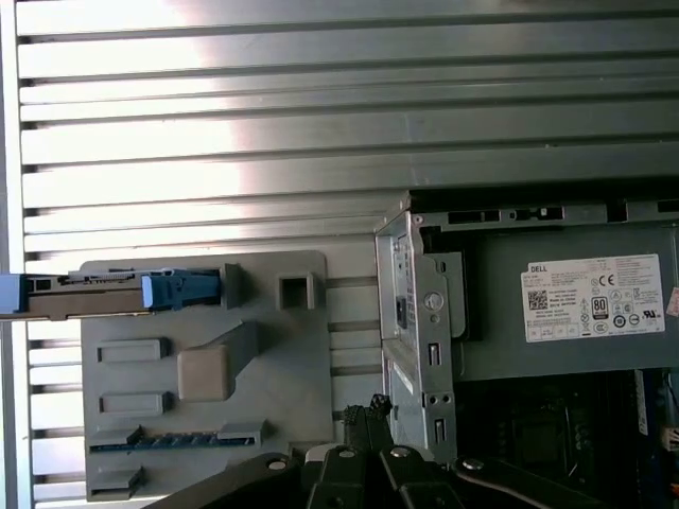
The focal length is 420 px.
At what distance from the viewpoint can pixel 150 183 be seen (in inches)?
14.83

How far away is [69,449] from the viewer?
367 millimetres

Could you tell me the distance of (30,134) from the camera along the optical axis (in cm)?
37.6

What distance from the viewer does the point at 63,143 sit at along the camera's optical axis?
0.377 m

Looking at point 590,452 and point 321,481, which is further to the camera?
point 590,452

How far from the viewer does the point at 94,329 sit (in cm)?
36.3

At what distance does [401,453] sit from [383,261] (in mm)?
260

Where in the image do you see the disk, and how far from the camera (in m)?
(107, 294), 0.221 m

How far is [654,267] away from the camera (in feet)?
0.737

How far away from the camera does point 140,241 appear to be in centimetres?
37.5

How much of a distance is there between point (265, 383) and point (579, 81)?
0.398m

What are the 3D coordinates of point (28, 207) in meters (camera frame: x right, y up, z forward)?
(-0.281, 0.047, 0.375)

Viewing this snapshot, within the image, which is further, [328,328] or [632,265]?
[328,328]

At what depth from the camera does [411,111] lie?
0.382 metres

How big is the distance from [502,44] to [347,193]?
0.660 ft

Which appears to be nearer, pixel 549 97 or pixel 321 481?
pixel 321 481

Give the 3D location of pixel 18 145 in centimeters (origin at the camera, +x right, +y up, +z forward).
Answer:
(-29.1, 10.3, 37.6)

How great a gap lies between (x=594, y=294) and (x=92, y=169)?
0.404 m
